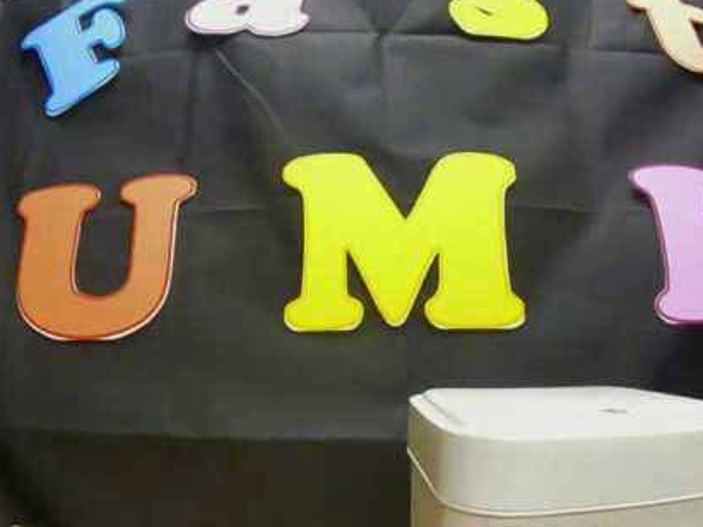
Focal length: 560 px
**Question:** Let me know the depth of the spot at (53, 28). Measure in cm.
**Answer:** ~85.7 centimeters

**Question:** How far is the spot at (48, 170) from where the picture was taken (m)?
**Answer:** ~0.781 meters

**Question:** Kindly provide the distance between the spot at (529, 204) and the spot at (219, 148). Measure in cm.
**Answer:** ~47.7 centimeters

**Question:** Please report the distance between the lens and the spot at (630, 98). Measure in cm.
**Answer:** ~82.4 centimeters

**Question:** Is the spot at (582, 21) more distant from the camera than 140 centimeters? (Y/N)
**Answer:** N

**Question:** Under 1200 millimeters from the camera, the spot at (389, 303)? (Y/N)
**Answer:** Y

